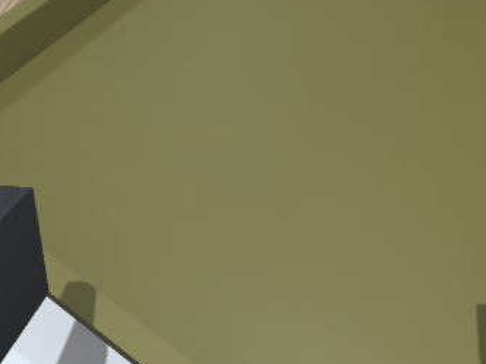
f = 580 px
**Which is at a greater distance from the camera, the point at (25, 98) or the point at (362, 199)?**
the point at (25, 98)

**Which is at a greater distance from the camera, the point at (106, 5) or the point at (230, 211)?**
the point at (106, 5)

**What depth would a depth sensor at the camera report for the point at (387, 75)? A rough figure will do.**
0.23 m

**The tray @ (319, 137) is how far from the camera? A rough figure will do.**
0.22 m

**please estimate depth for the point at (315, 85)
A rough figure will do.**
0.23 m

